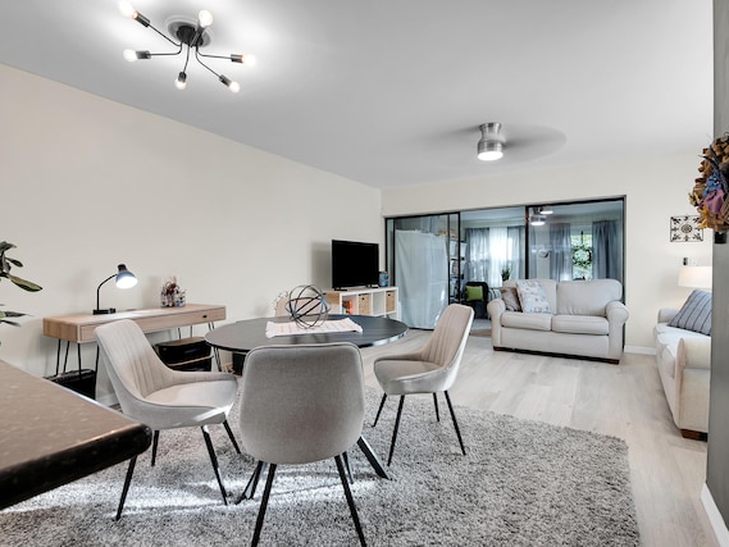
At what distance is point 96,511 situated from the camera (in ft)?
5.62

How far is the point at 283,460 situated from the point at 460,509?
0.87 meters

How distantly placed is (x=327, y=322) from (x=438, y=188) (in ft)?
13.6

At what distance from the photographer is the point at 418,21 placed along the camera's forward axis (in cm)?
200

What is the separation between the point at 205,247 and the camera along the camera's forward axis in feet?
12.2

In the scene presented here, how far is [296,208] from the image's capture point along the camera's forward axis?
186 inches

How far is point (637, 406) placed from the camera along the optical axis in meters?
2.77

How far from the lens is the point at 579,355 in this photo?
4089mm

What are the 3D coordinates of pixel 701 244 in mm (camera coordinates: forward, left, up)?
(4071, -3857, 336)

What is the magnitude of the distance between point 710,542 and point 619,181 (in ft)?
13.7

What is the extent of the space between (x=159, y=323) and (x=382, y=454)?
6.39ft

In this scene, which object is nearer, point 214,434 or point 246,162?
point 214,434

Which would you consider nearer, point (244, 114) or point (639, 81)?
point (639, 81)

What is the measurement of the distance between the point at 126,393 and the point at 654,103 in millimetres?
4064

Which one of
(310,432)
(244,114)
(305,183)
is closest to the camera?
(310,432)

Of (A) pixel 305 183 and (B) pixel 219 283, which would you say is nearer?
(B) pixel 219 283

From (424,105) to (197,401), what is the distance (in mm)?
2685

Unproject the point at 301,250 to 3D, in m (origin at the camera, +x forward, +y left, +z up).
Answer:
(4.80, 0.80, 0.30)

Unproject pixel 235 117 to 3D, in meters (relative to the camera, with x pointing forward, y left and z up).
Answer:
(3.32, 1.14, 1.39)

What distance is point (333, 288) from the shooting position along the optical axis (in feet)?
16.6

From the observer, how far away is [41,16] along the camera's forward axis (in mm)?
2027

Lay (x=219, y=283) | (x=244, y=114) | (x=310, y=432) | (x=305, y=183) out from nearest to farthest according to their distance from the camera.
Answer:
(x=310, y=432) < (x=244, y=114) < (x=219, y=283) < (x=305, y=183)

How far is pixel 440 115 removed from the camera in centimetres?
323
